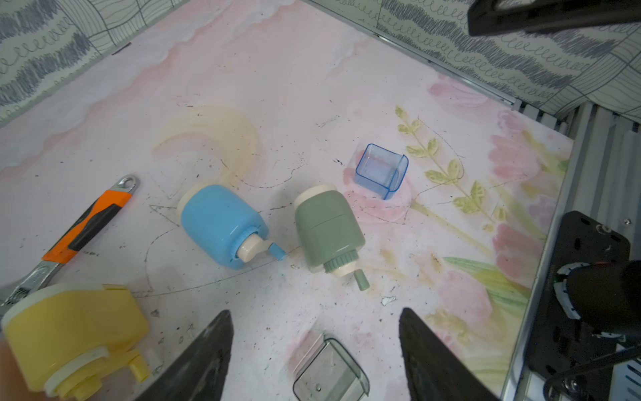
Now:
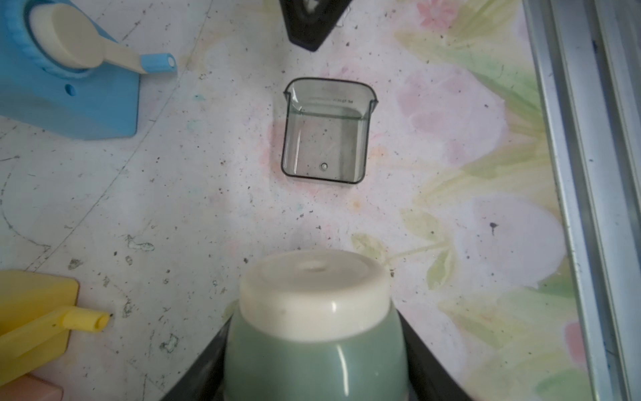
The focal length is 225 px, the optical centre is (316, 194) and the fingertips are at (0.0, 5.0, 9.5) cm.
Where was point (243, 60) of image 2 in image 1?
[320, 276]
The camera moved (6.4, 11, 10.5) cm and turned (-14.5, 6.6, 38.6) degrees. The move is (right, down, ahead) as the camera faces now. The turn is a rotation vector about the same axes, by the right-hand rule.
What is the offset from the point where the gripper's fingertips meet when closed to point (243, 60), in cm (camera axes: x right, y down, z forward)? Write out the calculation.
Match in image 1: (320, 276)
Lens distortion: small, but non-square pixels can throw off triangulation
Depth by eye ≈ 17.2 cm
Right of the camera ≈ -5.6 cm
Down from the camera ≈ -9.6 cm
From the fingertips = (right, down, depth) − fingertips = (-5.6, -9.6, 17.2) − (0.0, 5.0, 9.5) = (-5.6, -14.6, 7.7) cm
Between the fingers? no
